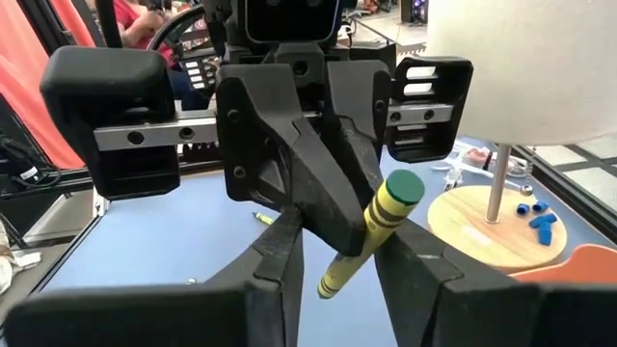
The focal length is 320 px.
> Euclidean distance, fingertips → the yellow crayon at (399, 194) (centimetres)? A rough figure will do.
5 cm
